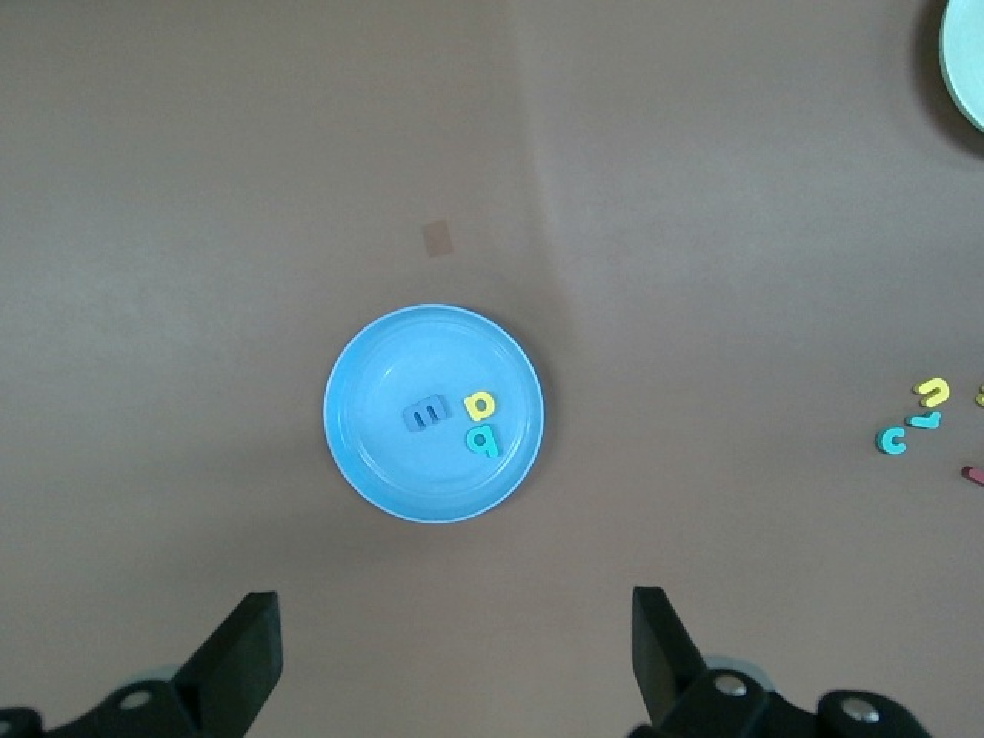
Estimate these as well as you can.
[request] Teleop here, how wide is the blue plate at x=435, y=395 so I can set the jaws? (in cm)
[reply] approx. 19.7 cm
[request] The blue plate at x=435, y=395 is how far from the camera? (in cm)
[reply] approx. 54.9 cm
